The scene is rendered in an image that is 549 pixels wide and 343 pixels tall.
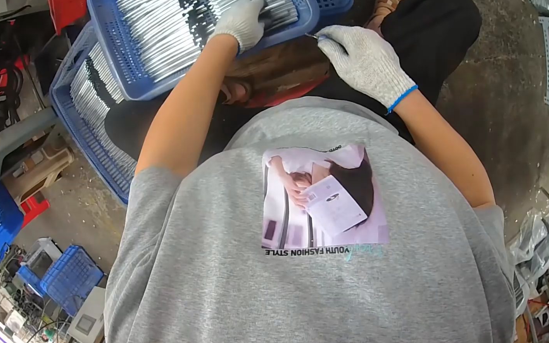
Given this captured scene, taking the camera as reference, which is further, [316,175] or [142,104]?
[142,104]

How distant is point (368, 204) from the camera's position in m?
0.157

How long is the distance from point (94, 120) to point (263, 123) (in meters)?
0.818

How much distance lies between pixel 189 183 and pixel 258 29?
11.10 inches

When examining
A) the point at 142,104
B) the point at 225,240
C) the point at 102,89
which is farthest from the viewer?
the point at 102,89

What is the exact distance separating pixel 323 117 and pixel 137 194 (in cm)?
22.4

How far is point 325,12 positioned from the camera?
1.411 ft

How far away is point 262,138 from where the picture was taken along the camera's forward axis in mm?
308

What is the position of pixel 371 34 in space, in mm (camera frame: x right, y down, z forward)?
(115, -157, 225)

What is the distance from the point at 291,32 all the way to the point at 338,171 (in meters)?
0.277

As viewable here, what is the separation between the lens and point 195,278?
0.157 metres

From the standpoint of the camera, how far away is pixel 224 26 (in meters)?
0.311

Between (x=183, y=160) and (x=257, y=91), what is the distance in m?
0.510

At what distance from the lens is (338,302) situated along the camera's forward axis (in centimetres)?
13.5

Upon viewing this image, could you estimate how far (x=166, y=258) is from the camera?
0.156 metres

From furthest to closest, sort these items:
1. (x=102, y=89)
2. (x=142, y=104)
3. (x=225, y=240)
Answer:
(x=102, y=89)
(x=142, y=104)
(x=225, y=240)

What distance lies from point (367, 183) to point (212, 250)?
0.125m

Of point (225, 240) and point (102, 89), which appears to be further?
point (102, 89)

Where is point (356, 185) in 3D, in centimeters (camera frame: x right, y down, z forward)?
(6.0, 1.0, 16.8)

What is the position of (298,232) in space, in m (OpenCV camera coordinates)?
(0.018, 0.045, 0.172)

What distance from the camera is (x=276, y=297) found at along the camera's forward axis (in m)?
0.140

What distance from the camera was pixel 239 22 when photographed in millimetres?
306
